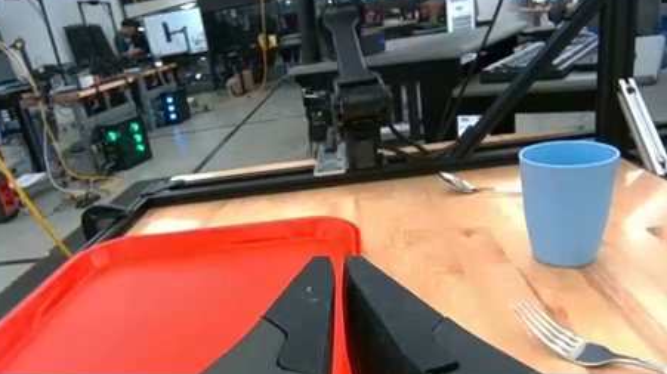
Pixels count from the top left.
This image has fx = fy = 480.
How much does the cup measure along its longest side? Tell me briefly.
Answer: close to 4.6 in
